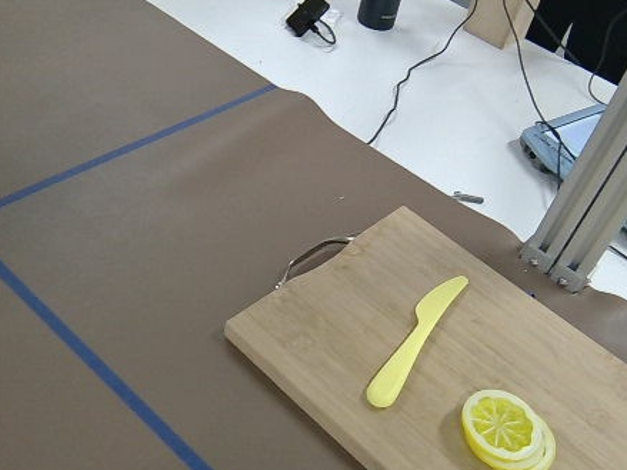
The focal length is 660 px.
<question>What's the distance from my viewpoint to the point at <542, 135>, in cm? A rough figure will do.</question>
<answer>Depth: 99 centimeters.</answer>
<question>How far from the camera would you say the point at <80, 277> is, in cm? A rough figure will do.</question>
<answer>Around 55 centimeters.</answer>
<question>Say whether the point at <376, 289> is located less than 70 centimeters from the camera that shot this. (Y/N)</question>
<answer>Y</answer>
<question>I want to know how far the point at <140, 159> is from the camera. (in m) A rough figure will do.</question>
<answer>It's roughly 0.67 meters from the lens.</answer>
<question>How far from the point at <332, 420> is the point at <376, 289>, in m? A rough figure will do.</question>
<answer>Just about 0.14 meters.</answer>
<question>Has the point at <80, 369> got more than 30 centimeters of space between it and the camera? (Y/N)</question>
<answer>Y</answer>
